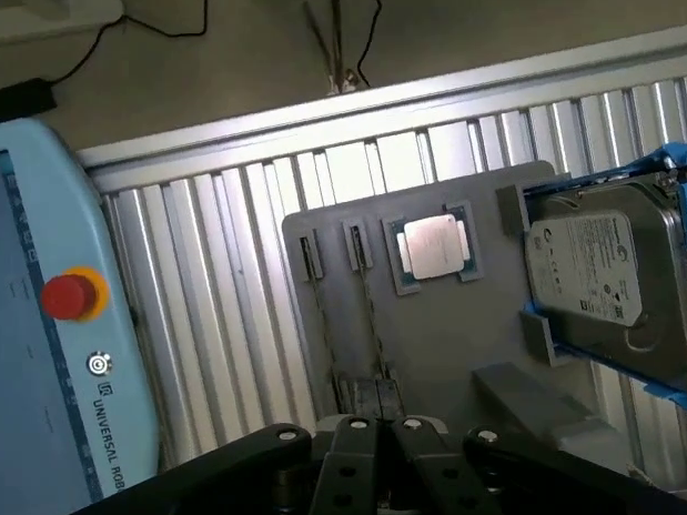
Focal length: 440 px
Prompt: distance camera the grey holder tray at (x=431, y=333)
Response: 329 mm.

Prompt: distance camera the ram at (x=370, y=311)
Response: 327 mm.

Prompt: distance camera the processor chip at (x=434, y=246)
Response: 314 mm.

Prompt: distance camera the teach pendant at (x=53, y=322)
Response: 298 mm.

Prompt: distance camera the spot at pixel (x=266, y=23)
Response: 1167 mm.

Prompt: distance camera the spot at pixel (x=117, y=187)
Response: 335 mm.

